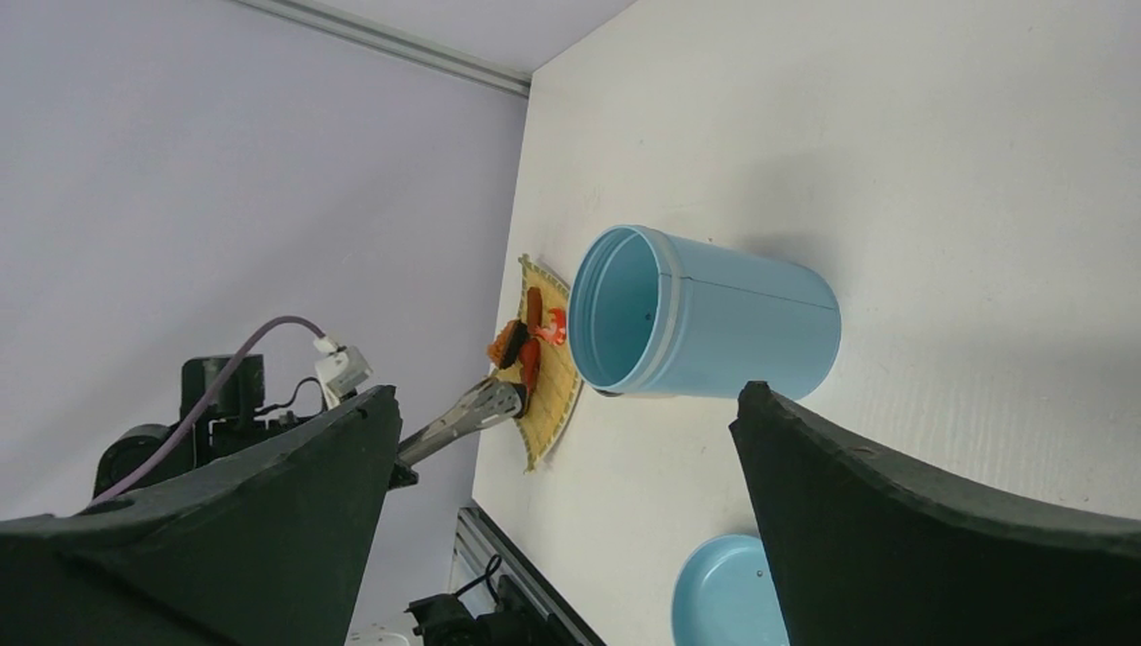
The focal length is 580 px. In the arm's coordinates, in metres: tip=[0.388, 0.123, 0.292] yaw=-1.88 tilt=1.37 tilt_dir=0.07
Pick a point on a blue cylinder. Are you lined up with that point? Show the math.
Blue cylinder: at (698, 319)
Where the gripper would land if lowered straight down: (1062, 437)
Offset right in the image ~ -0.113 m
Offset up in the image ~ 0.070 m
Image right, in the arm's axes = (cos(yaw), sin(yaw)) = (cos(-1.88), sin(-1.88)) = (-0.304, -0.953)
Image up, in the arm's axes = (-sin(yaw), cos(yaw)) = (0.953, -0.304)
Move = offset right * image right + offset up * image up = -0.113 * (-0.304, -0.953) + 0.070 * (0.953, -0.304) = (0.101, 0.086) m
New position = tip + move = (0.388, 0.123) + (0.101, 0.086) = (0.489, 0.209) m
Distance to move = sqrt(0.101**2 + 0.086**2) = 0.133 m
Lined up (within 0.02 m)? 0.133 >= 0.02, so no
